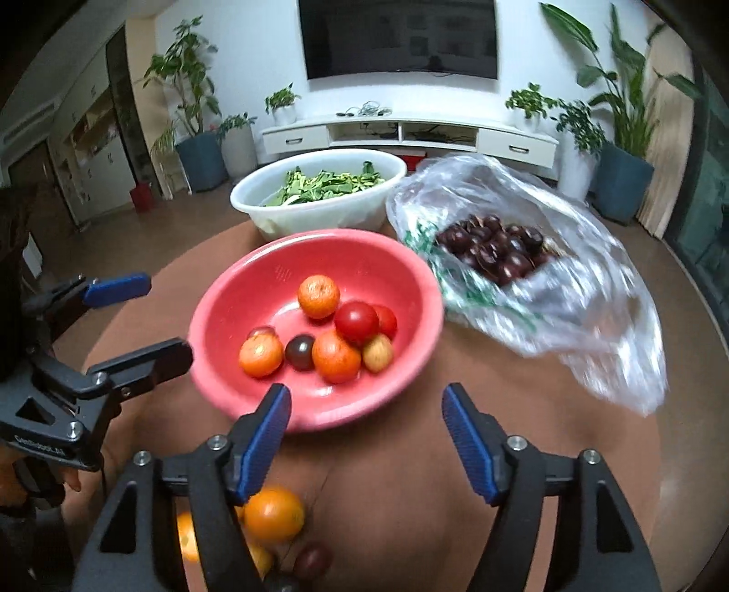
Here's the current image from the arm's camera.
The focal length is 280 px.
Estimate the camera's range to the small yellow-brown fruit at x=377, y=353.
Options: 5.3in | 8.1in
8.1in
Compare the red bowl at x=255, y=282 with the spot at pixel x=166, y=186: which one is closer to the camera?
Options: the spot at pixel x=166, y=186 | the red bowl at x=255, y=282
the red bowl at x=255, y=282
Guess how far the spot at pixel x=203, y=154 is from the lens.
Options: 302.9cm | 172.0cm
172.0cm
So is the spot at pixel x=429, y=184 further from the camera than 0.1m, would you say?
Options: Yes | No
Yes
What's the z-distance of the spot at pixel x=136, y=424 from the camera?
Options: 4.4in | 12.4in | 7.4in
7.4in
